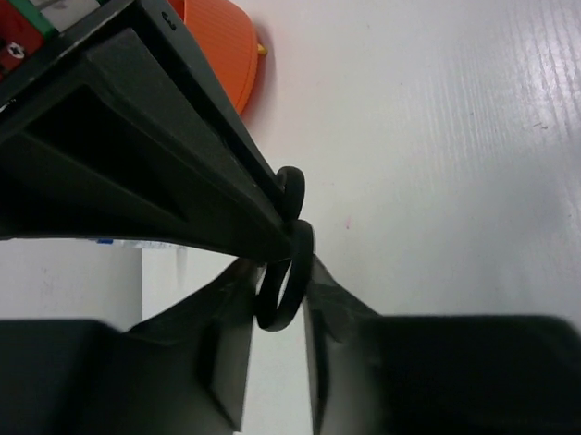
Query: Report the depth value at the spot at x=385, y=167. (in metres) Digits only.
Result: 0.252
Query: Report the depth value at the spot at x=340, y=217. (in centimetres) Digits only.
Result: 27.9
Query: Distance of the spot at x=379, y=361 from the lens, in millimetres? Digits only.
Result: 37
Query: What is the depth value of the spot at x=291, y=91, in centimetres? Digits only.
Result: 33.8
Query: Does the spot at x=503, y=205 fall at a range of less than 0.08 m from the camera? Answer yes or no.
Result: no
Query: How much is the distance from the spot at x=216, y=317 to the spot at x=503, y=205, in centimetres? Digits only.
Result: 17.5
